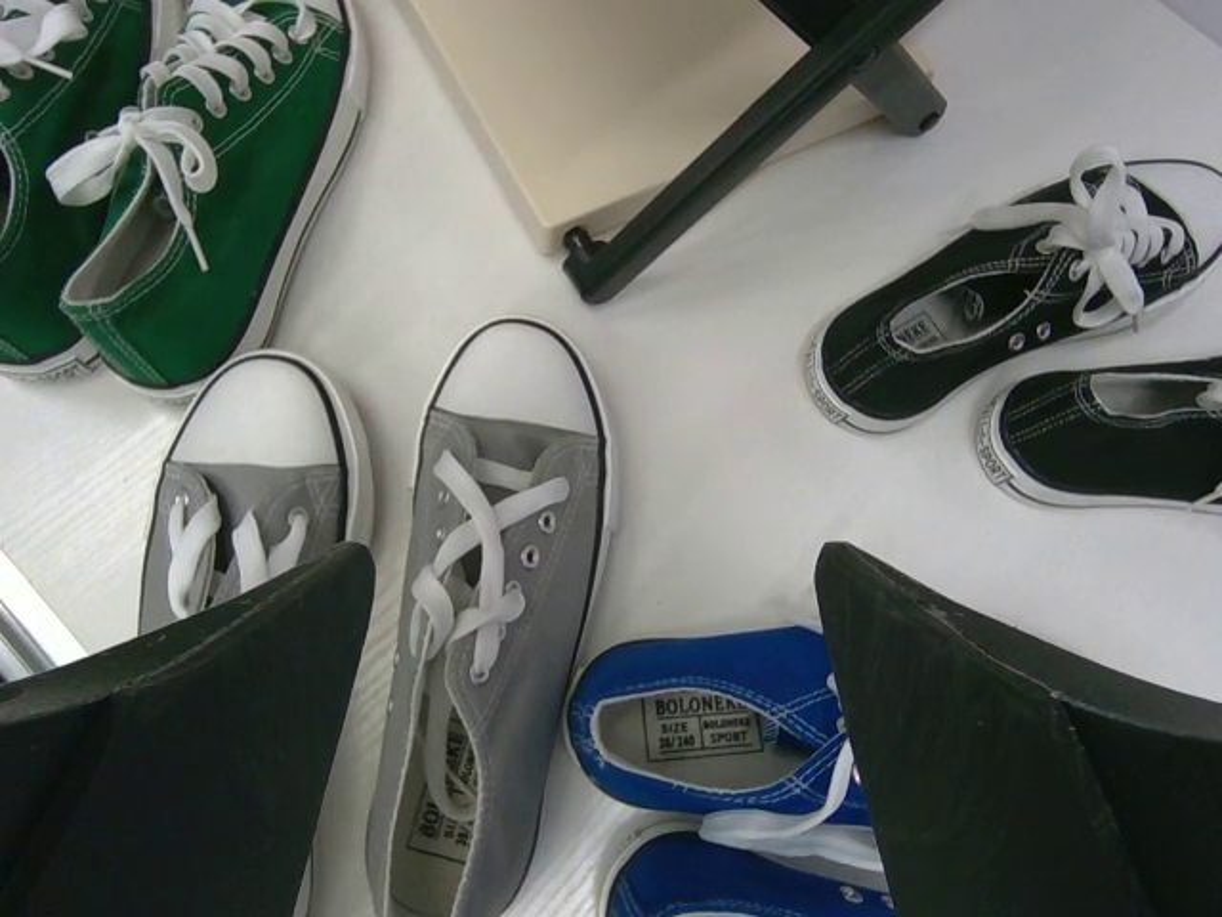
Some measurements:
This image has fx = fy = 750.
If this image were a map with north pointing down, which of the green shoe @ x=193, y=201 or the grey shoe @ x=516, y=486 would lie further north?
the grey shoe
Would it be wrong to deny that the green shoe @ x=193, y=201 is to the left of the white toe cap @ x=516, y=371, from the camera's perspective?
yes
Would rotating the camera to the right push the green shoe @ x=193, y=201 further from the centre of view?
yes
